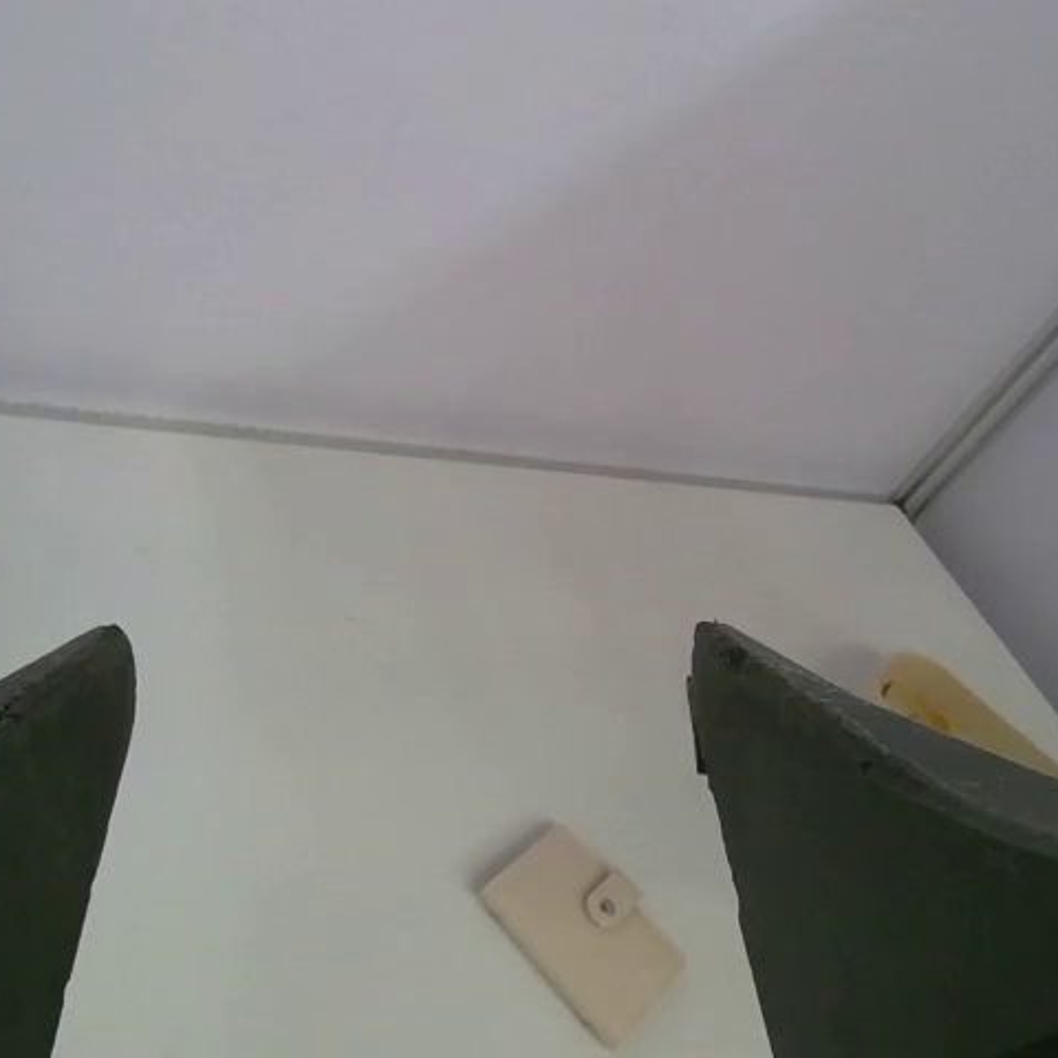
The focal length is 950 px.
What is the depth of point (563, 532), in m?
0.787
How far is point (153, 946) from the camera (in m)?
0.458
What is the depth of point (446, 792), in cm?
57.6
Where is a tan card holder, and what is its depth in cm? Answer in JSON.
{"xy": [560, 902], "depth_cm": 54.6}
